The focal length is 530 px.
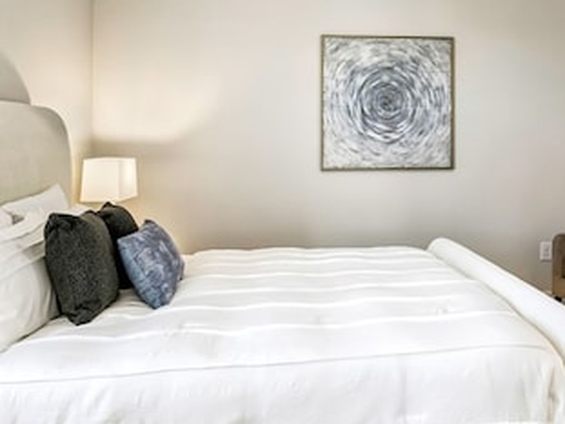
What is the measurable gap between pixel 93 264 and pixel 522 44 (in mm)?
3088

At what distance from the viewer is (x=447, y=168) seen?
3.57m

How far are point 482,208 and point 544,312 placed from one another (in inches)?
80.0

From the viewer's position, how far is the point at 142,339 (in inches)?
66.0

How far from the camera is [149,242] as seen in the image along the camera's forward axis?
2157 mm

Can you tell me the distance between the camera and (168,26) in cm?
355

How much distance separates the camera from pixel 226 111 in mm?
3602

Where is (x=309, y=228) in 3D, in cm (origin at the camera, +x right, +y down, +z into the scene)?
(21, 10, 367)

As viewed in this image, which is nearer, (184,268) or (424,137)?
(184,268)

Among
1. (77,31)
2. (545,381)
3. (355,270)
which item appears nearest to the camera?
(545,381)

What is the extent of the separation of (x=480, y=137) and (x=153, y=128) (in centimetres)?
223

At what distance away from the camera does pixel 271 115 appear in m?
3.59

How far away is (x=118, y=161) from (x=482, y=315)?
2.29 meters

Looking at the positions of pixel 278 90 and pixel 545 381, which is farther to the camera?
pixel 278 90

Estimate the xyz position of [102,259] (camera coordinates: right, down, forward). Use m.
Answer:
(-0.59, 0.14, 1.97)

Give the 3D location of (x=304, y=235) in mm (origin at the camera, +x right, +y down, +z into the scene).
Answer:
(172, 148, 3684)

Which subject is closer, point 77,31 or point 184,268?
point 184,268

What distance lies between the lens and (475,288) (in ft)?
6.50

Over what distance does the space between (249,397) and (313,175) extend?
7.56 feet

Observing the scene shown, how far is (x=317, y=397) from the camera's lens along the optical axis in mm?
1457

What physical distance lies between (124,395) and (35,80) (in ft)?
6.47

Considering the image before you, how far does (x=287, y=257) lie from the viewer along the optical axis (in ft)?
8.87

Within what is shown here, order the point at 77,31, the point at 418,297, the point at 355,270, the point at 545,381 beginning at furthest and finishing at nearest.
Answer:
1. the point at 77,31
2. the point at 355,270
3. the point at 418,297
4. the point at 545,381
